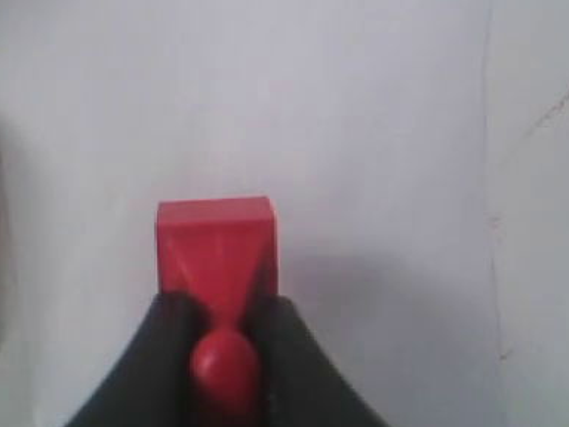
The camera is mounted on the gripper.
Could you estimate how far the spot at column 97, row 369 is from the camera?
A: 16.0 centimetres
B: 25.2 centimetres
A
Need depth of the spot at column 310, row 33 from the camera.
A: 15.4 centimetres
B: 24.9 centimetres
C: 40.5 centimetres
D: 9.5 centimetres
A
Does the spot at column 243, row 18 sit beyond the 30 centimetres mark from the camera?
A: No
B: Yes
A
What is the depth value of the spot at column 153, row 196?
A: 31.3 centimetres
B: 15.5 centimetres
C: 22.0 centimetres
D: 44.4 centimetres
B
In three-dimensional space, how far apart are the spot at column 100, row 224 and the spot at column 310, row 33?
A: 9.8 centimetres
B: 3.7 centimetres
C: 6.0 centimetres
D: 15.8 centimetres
C
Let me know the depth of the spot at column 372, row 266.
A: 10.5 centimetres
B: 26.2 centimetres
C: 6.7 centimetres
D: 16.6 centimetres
D
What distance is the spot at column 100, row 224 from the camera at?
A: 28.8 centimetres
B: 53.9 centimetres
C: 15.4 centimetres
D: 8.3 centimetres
C
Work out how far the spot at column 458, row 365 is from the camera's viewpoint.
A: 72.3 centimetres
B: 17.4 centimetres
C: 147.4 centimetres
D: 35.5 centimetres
B
